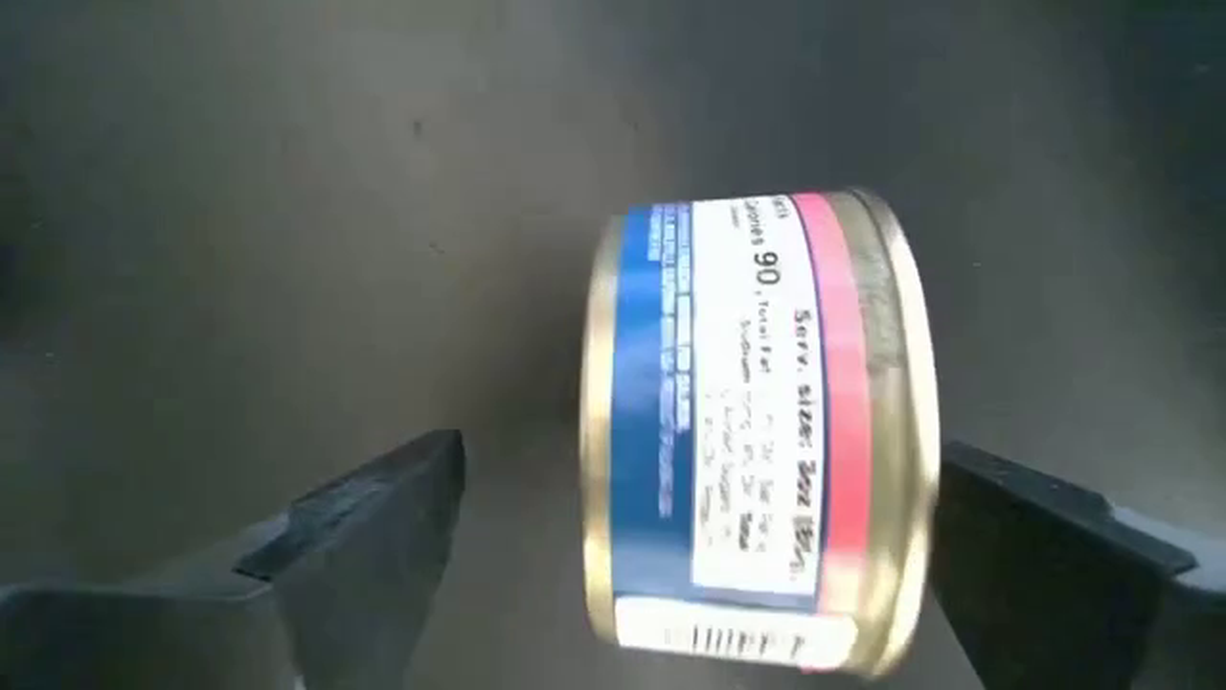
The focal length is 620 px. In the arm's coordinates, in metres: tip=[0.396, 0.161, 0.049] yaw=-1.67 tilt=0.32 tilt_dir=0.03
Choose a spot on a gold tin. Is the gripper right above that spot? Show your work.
Gold tin: pixel (769, 432)
Where the gripper would land: (683, 450)
Gap right in the picture ~ 0.010 m
Gap up in the picture ~ 0.008 m
Picture right, in the arm's axes = (cos(yaw), sin(yaw)) = (cos(-1.67), sin(-1.67)) = (-0.099, -0.995)
Picture up, in the arm's axes = (-sin(yaw), cos(yaw)) = (0.995, -0.099)
Move = gap right * picture right + gap up * picture up = 0.010 * (-0.099, -0.995) + 0.008 * (0.995, -0.099) = (0.007, -0.011) m
Target = tip + move = (0.396, 0.161) + (0.007, -0.011) = (0.403, 0.150) m
Length of the move = sqrt(0.007**2 + (-0.011)**2) = 0.013 m
Lined up (within 0.02 m)? 0.013 < 0.02, so yes
